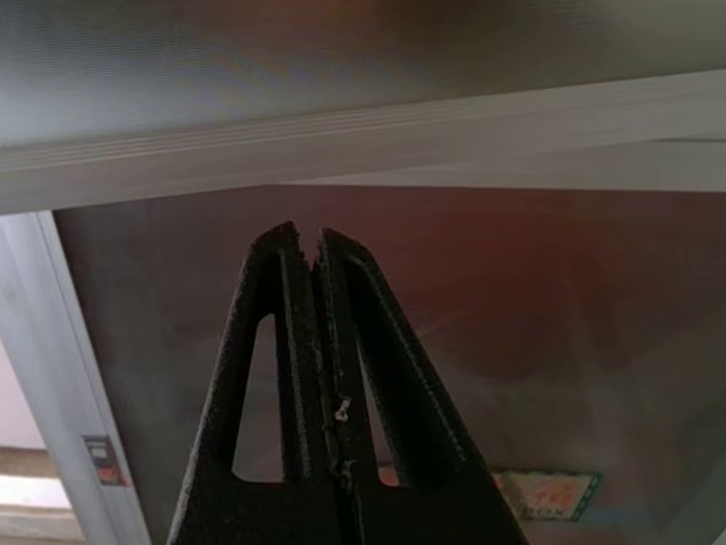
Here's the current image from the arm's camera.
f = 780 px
(1) Depth estimate for point (571, 225), please.
[A] 423.4 centimetres [B] 46.5 centimetres [C] 97.1 centimetres [D] 202.7 centimetres
Solution: B
(2) Straight-line distance, point (660, 354) to point (709, 457)?
[A] 28.6 centimetres [B] 13.5 centimetres
Solution: B
(3) How far is point (376, 142) from point (48, 167)?
[A] 20.1 centimetres [B] 14.1 centimetres [C] 28.5 centimetres [D] 10.0 centimetres
Solution: B
